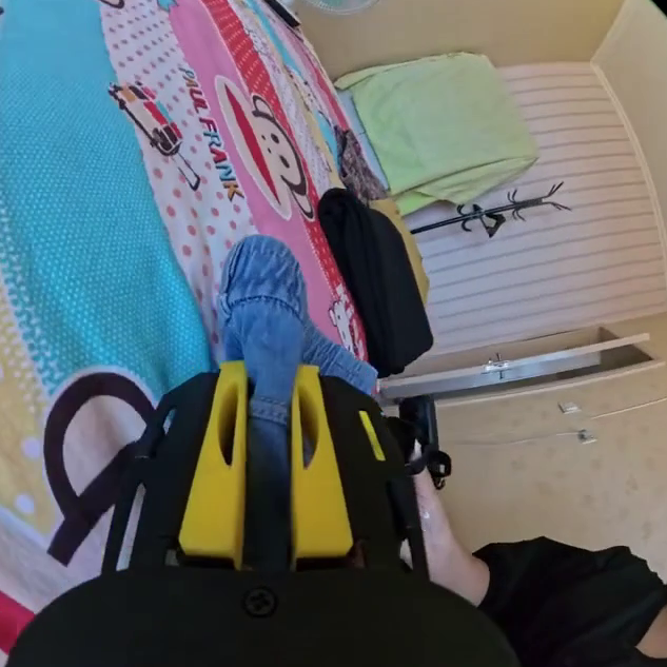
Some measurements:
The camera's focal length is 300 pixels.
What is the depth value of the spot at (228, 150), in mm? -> That's 248 millimetres.
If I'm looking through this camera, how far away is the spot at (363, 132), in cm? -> It's 175.4 centimetres away.
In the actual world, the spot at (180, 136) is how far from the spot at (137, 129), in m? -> They're about 0.047 metres apart.
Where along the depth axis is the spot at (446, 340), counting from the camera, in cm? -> It's 236.7 centimetres away.
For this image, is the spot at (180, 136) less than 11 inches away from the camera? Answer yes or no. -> yes
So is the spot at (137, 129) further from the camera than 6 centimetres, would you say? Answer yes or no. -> yes
